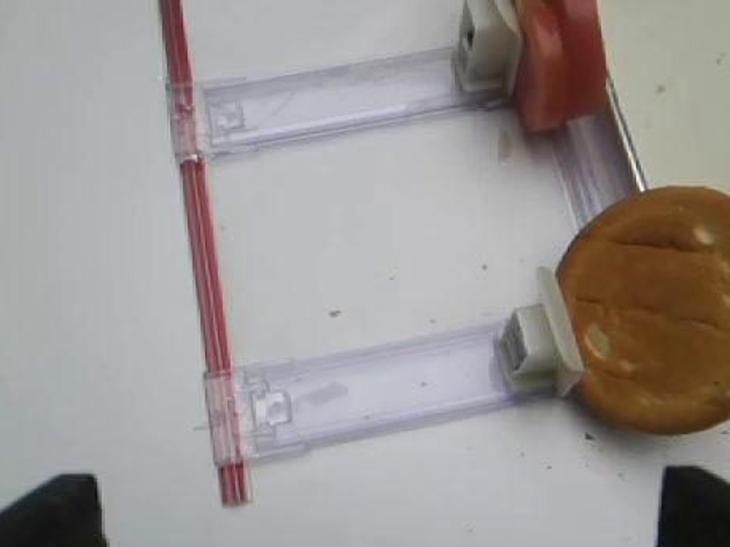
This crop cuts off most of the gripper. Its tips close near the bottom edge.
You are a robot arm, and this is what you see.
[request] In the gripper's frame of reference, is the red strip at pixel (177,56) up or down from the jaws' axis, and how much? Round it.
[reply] Up 6 cm
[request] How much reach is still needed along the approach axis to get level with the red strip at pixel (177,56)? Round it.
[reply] 29 cm
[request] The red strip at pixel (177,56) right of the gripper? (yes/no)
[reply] No
